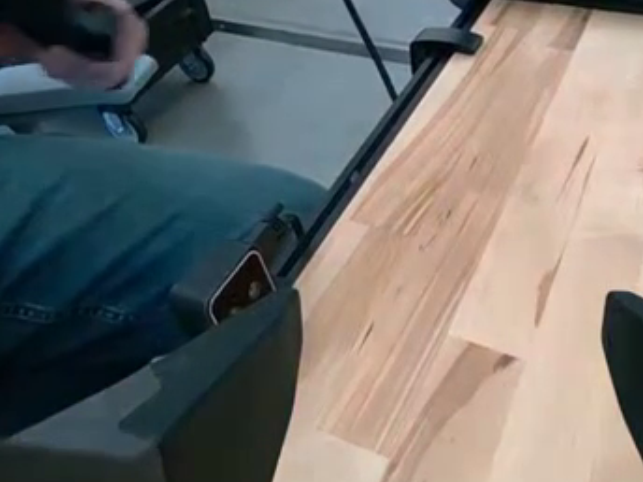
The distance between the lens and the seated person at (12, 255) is 0.53 m.
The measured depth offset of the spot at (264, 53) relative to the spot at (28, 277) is 1.44 m.
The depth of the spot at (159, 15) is 1.57 m.
